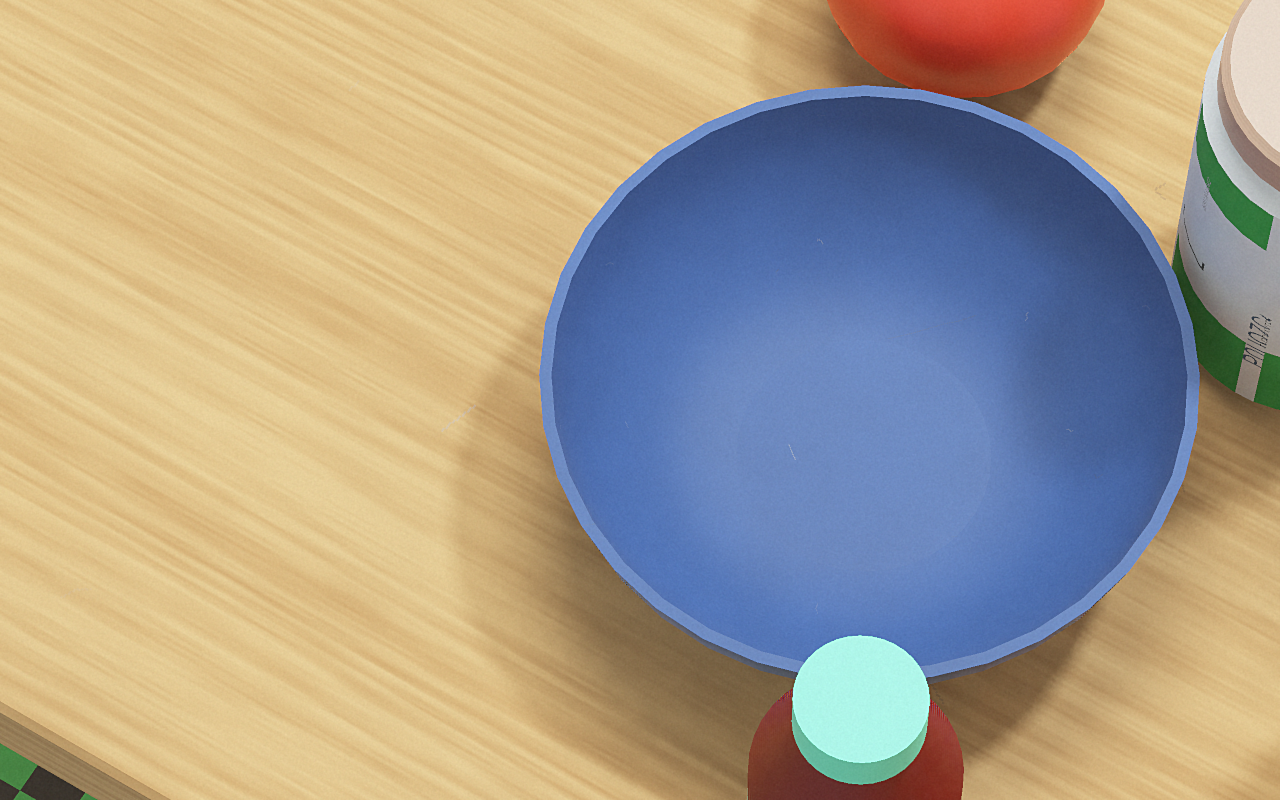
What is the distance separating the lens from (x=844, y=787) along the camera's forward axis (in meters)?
1.126

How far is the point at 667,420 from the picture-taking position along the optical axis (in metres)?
1.289

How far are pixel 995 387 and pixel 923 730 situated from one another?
0.199 metres

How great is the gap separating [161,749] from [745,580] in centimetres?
15.1

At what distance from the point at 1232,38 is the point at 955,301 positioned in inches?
5.15

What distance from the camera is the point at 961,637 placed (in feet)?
4.114

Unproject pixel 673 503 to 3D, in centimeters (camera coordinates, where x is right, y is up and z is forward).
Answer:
(0.8, -2.6, 127.9)

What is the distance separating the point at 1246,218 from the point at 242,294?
26.7 cm

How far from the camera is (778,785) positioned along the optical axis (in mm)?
1140

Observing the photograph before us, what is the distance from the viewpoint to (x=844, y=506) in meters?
1.284

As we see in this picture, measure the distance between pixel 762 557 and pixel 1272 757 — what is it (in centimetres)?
13.6

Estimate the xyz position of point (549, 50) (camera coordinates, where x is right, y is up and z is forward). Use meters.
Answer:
(-0.024, 0.092, 1.346)

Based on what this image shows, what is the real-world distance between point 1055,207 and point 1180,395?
6.5 cm

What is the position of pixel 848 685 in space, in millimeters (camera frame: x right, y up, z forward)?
(46, -63, 1117)

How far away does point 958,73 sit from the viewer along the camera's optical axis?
129.8 cm

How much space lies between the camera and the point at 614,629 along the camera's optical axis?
1.275m

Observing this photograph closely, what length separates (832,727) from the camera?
43.80 inches

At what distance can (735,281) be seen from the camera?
1.302 metres
